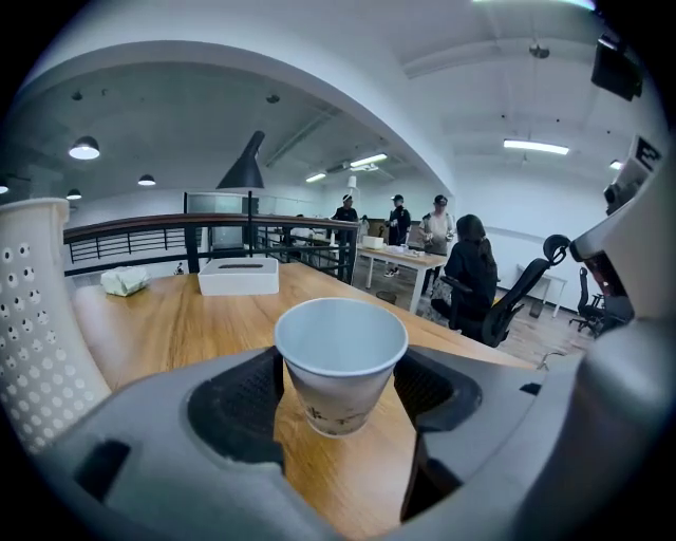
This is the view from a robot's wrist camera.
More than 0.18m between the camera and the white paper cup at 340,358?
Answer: no
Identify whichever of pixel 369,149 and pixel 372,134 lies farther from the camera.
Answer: pixel 369,149
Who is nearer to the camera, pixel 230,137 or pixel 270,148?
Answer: pixel 230,137
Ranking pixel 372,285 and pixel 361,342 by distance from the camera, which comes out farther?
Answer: pixel 372,285
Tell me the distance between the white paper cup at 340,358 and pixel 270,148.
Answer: approximately 5.40m
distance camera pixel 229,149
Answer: approximately 3.29m
